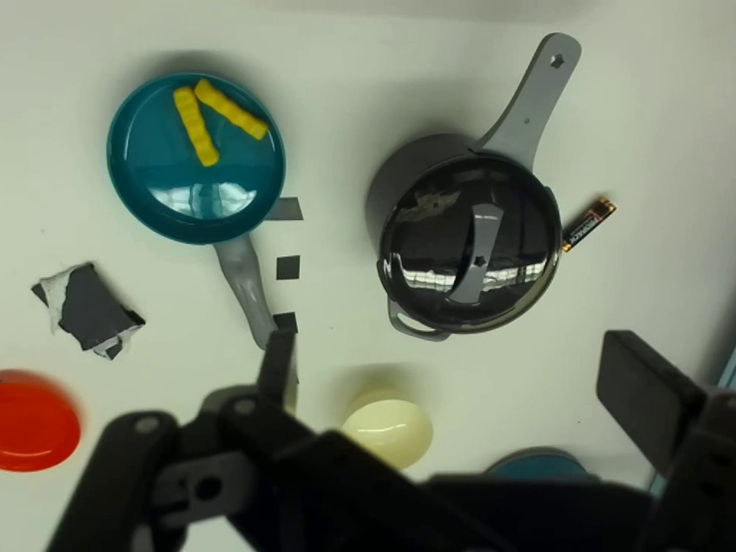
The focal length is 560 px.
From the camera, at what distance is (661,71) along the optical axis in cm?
40.9

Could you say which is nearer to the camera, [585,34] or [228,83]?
[228,83]

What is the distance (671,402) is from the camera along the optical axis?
12.9cm

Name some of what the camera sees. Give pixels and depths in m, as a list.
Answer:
- teal frying pan (158, 169): 0.378 m

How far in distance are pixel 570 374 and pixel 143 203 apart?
0.396 m

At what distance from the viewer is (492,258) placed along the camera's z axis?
350 mm

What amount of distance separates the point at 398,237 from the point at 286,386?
0.720 ft

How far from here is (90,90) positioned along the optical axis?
0.353 m

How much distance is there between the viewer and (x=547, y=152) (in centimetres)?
42.3

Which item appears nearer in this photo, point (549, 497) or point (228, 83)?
point (549, 497)

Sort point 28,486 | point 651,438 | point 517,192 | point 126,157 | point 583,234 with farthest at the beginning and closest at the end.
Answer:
point 28,486 > point 583,234 > point 126,157 > point 517,192 > point 651,438

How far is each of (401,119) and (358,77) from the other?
4.2cm

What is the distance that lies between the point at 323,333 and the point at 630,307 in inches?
10.51

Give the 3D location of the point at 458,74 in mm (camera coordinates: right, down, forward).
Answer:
(61, -137, 387)

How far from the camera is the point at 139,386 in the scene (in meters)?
0.460

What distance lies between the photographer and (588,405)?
0.550 metres

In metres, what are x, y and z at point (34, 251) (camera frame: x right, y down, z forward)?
(-0.241, -0.018, 0.394)

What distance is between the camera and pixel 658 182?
45.0 cm
